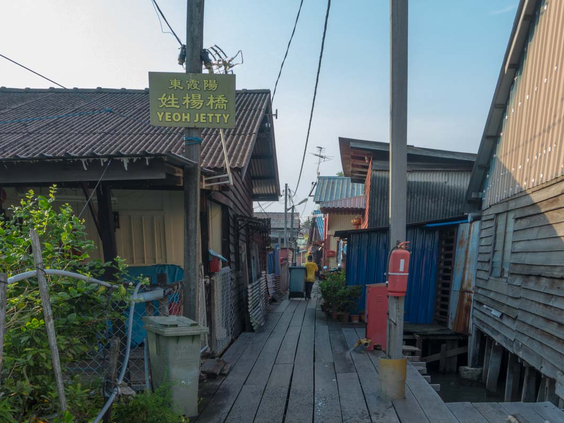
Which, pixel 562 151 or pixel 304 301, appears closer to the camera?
pixel 562 151

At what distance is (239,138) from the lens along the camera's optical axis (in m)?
8.69

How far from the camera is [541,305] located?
5900 millimetres

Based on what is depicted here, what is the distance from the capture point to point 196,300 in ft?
17.0

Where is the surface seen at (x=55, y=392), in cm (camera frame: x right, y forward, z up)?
(-150, 272, -119)

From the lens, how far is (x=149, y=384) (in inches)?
171

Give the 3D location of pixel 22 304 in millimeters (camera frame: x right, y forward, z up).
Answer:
(-1792, 2851, -642)

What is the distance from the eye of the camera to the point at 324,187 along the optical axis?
86.2 ft

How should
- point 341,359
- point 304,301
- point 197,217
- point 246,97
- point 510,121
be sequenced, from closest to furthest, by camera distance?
point 197,217, point 341,359, point 510,121, point 246,97, point 304,301

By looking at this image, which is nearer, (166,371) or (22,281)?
(22,281)

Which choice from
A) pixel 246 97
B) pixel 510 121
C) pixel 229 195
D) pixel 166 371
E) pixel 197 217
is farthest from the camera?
pixel 246 97

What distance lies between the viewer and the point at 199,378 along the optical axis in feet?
18.2

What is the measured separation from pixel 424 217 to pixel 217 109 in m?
9.24

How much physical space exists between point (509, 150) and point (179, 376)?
7.21 meters

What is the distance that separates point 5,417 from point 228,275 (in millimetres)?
6103

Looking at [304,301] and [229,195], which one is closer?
[229,195]

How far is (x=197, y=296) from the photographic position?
5222 millimetres

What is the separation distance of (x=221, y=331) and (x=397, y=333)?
3.62m

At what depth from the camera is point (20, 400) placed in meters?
2.46

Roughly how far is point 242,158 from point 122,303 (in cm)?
360

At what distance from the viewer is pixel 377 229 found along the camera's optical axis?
11.0 m

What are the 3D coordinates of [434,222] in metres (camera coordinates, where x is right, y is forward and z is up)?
(3.69, 10.05, -0.28)

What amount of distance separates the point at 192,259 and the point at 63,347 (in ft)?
7.80
